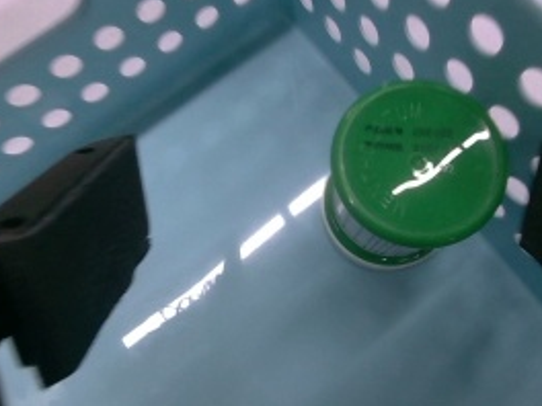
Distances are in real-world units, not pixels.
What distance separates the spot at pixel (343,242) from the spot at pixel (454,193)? 1.8 inches.
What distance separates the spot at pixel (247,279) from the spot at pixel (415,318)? 2.2 inches.
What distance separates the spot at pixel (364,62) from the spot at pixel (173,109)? 2.8 inches.
